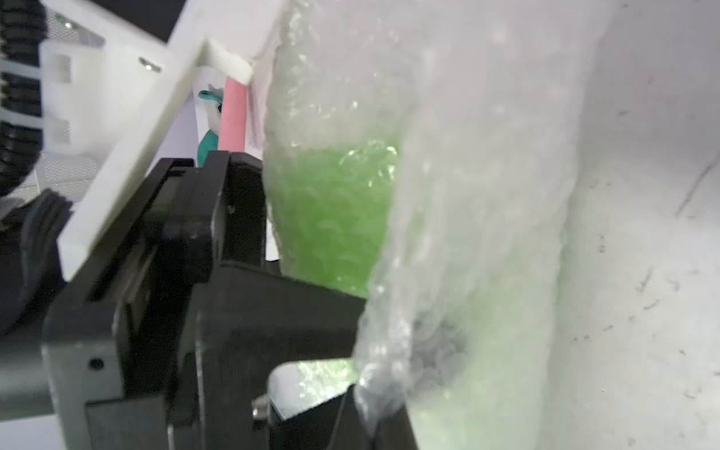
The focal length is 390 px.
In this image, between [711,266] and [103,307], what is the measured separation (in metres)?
0.16

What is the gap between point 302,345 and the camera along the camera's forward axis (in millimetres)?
104

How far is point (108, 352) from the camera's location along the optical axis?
0.295ft

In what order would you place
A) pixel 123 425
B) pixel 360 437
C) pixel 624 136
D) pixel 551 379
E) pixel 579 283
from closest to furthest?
pixel 360 437, pixel 123 425, pixel 624 136, pixel 579 283, pixel 551 379

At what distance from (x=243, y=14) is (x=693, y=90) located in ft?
0.42

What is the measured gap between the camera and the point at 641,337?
132mm

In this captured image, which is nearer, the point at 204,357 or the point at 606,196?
the point at 204,357

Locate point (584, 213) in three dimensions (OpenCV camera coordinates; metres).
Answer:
(0.081, -0.004, 0.137)

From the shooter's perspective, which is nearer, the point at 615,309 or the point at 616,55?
the point at 616,55

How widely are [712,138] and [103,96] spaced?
0.569ft

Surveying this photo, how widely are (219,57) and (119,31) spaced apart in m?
0.02

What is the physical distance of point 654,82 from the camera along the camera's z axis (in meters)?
0.11

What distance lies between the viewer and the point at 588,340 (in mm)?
148

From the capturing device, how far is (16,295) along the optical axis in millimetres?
118

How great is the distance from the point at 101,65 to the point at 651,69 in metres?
0.16

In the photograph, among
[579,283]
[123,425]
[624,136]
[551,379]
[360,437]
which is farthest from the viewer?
[551,379]

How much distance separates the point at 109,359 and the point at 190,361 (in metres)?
0.02

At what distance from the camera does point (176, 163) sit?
0.497 ft

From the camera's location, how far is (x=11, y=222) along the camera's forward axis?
122mm

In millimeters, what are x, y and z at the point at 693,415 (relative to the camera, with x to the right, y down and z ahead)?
(105, 55, 125)

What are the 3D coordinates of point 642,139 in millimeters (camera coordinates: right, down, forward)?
(88, -25, 117)

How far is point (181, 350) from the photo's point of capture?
109 millimetres

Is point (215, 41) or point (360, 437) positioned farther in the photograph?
point (215, 41)
